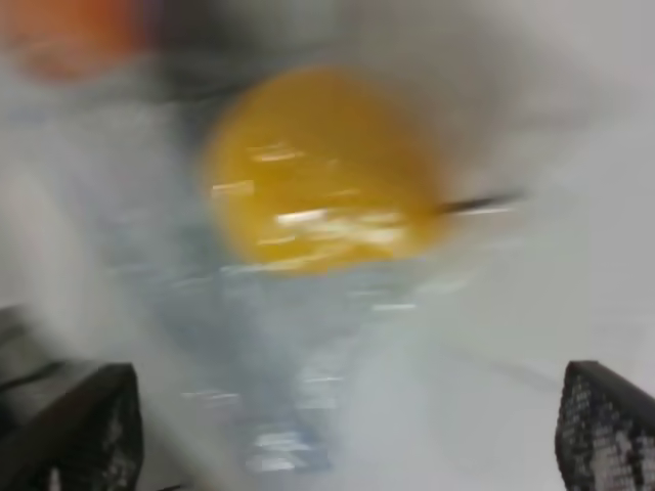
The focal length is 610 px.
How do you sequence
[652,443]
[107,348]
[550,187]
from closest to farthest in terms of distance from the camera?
1. [652,443]
2. [550,187]
3. [107,348]

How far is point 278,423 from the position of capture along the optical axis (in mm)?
298

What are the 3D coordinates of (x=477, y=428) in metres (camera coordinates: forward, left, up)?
(0.225, -0.055, -0.065)

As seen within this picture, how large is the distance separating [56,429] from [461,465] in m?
0.174

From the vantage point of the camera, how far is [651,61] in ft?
0.529

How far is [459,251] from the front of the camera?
211mm

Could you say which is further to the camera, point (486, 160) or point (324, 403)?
point (324, 403)

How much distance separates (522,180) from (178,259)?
0.186 metres

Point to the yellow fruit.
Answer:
[322, 169]

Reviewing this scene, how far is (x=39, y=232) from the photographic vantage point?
402mm

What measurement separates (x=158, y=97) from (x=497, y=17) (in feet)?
0.555

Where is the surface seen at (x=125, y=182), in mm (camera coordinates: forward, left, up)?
(327, 105, 35)

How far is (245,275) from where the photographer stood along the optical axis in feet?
0.940

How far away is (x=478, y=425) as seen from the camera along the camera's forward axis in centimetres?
22.4

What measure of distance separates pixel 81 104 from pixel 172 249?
9.4 cm

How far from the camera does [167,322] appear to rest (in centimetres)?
33.8

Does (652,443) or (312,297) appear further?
(312,297)

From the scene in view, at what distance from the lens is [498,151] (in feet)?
0.636
